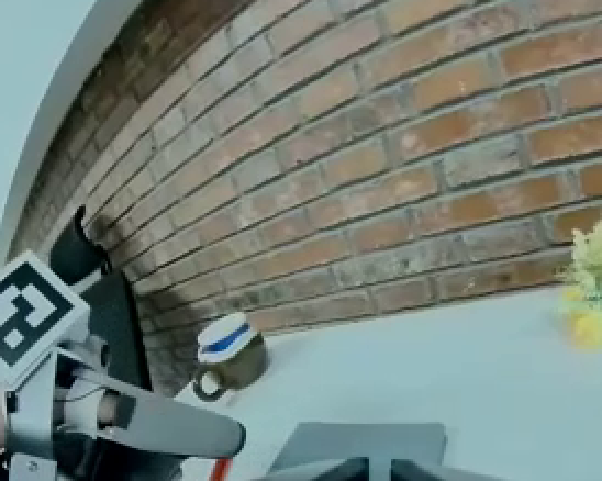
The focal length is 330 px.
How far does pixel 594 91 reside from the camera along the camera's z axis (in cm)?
31.0

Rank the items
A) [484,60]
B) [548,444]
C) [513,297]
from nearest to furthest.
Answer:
[548,444], [513,297], [484,60]

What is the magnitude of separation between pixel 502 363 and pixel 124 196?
37.87 inches

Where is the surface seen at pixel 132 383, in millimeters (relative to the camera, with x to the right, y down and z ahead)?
(-450, 349, 803)

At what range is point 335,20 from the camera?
1.545 ft

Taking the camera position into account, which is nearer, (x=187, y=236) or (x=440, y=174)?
(x=440, y=174)

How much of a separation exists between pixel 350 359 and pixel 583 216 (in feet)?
1.249

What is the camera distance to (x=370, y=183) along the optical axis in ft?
1.718

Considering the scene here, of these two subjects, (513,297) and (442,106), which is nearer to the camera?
(513,297)

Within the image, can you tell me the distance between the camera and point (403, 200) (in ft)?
1.645

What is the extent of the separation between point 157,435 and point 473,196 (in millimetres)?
464

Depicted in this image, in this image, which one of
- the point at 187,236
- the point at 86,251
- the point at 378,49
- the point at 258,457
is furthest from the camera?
the point at 86,251

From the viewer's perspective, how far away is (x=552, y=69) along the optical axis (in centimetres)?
33.3

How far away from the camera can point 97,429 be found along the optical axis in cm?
16.9

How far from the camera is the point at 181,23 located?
0.622 metres

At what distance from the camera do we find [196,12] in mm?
595

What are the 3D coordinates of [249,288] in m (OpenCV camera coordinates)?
(-0.118, 0.106, 0.757)

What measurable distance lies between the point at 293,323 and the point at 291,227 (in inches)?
8.88

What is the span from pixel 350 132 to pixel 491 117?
21.0 centimetres

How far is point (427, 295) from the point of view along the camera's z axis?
0.529 metres

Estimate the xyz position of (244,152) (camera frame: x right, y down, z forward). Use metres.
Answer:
(-0.106, -0.163, 0.638)

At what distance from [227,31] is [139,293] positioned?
2.623ft

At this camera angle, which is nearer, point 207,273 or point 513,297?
point 513,297
